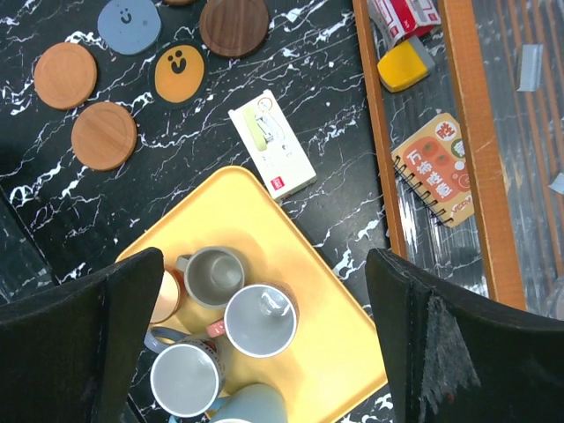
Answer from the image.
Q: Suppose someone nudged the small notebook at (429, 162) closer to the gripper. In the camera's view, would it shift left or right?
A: left
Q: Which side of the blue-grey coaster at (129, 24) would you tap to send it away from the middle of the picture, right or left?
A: right
